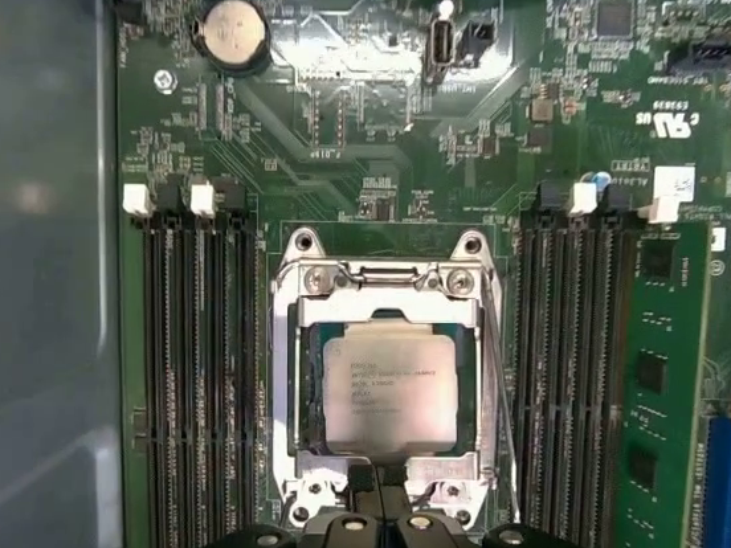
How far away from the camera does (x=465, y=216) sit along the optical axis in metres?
0.18

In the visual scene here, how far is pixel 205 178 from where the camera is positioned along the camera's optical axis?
0.565 feet

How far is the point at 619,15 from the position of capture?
174 millimetres

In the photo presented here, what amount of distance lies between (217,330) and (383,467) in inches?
2.74

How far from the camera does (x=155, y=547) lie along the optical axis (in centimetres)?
17.7

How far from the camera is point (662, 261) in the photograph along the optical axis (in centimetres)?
15.6

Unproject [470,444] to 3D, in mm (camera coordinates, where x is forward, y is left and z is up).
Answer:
(175, -35, -57)

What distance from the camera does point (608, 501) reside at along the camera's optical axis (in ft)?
0.58

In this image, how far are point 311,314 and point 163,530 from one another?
0.09 m

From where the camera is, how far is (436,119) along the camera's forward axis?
174 mm

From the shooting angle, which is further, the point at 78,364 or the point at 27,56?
the point at 78,364

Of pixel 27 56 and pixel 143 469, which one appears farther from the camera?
pixel 143 469

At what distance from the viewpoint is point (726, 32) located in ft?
0.57

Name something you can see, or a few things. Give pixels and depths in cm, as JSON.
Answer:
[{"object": "cpu cover", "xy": [292, 360], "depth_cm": 17.3}]

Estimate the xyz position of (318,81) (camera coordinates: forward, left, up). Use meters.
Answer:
(0.172, 0.015, 0.063)

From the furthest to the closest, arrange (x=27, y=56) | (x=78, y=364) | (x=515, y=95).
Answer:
(x=515, y=95) > (x=78, y=364) > (x=27, y=56)

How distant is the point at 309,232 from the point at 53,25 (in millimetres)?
91
